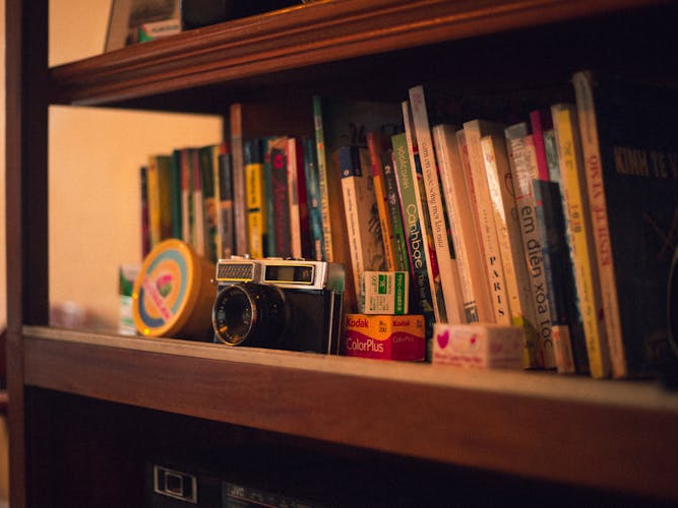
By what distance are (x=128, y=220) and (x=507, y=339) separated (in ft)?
4.76

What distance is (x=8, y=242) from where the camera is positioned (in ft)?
3.55

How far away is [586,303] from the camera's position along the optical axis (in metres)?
0.68

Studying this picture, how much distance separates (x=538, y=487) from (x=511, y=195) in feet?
1.34

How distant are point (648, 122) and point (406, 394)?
0.37m

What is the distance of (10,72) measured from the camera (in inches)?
42.7

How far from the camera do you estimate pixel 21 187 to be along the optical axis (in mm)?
1064

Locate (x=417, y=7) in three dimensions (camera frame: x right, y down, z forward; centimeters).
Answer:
(8, -25, 70)

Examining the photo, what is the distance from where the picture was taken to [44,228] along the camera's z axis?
1.09m

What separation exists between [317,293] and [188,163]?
427 millimetres

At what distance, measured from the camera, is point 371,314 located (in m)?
0.84

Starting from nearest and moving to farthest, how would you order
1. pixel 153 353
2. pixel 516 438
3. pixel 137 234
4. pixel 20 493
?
pixel 516 438 < pixel 153 353 < pixel 20 493 < pixel 137 234

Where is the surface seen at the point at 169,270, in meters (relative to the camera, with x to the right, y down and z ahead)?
(-0.26, 0.03, 1.05)

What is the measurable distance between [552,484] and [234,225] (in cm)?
58

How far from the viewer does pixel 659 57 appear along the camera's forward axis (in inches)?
33.6

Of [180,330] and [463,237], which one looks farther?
[180,330]

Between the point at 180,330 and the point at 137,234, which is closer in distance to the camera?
the point at 180,330

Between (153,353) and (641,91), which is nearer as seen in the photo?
(641,91)

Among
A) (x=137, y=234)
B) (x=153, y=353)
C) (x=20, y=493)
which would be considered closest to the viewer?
(x=153, y=353)

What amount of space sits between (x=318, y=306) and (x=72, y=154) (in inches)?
57.4

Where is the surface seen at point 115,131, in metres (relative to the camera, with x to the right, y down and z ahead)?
(-0.63, -0.34, 1.95)

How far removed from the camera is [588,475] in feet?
1.75

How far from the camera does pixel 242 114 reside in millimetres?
1110
